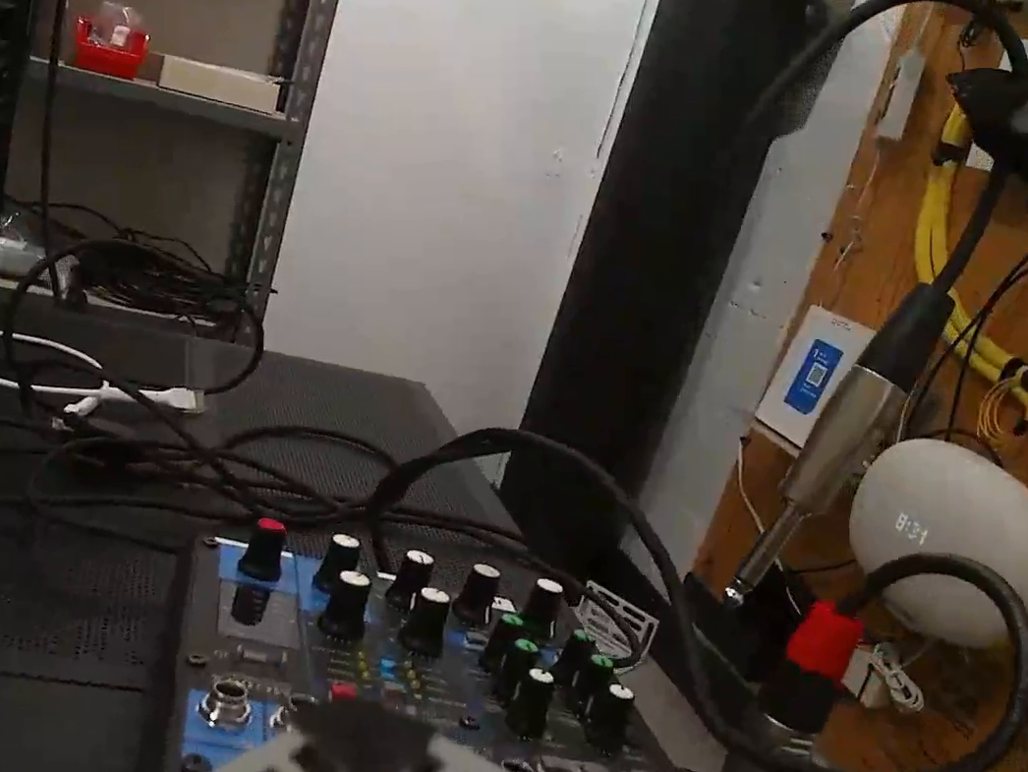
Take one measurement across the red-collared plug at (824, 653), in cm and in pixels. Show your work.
Physical size ≈ 2.6 cm
Edge pixels: (783, 724), (848, 615)
Size in pixels = √((848 - 783)² + (724 - 615)²) = 127 px
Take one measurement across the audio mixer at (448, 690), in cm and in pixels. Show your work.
Physical size ≈ 13.5 cm
Edge pixels: (177, 648), (641, 720)
Size in pixels = √((641 - 177)² + (720 - 648)²) = 470 px
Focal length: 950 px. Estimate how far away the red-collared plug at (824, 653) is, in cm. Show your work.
Distance = focal length × physical size / size in pixels = 950 × 2.6 / 127 = 19.4 cm
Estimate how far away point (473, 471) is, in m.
0.56
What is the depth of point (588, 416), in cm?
185.4
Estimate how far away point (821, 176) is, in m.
1.58
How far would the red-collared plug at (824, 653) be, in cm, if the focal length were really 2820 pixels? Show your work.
Distance = focal length × physical size / size in pixels = 2820 × 2.6 / 127 = 57.7 cm
